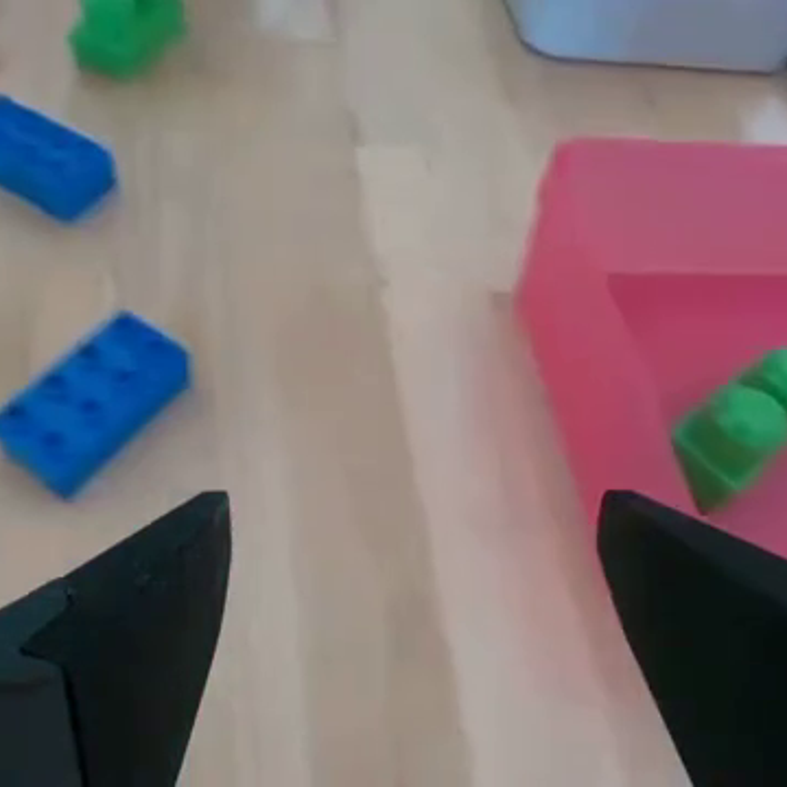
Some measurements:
<question>If this photo were printed mirror-reversed across a two-page spread, which page would the pink tray at column 720, row 252 be on, left or right?</question>
<answer>left</answer>
<question>Would the blue block at column 77, row 414 need a longer hook than the small green two-stud block at column 127, row 40 to pull it in to the camera?</question>
<answer>no</answer>
